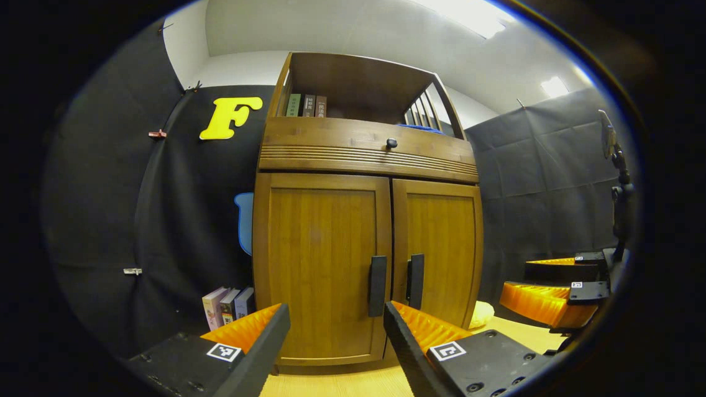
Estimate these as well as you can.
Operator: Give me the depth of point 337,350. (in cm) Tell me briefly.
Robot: The camera is separated from point 337,350 by 34.2 cm.
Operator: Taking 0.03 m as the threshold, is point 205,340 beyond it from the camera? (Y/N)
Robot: Y.
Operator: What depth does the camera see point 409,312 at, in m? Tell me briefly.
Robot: The camera is separated from point 409,312 by 0.121 m.
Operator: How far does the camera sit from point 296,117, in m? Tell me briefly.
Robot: Point 296,117 has a depth from the camera of 0.434 m.
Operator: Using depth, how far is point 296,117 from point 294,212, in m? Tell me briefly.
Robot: Straight-line distance, point 296,117 to point 294,212: 0.262 m.
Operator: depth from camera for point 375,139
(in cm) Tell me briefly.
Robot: Measured from the camera, point 375,139 is 46.0 cm away.
